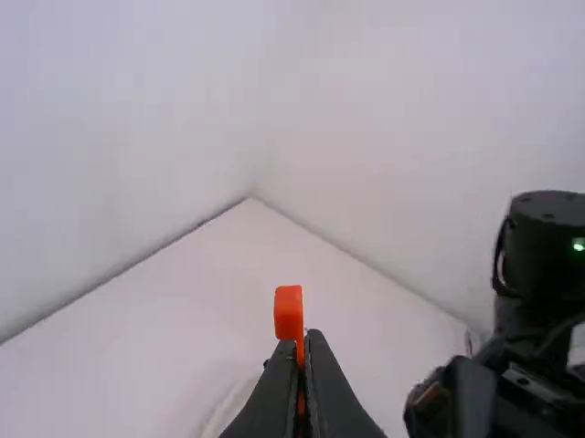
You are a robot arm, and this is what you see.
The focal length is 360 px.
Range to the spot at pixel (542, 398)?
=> 18.7cm
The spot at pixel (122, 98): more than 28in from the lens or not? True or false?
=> false
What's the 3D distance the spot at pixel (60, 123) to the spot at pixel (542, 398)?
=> 46.7cm
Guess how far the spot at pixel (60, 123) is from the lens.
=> 37.2cm
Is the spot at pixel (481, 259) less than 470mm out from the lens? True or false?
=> false
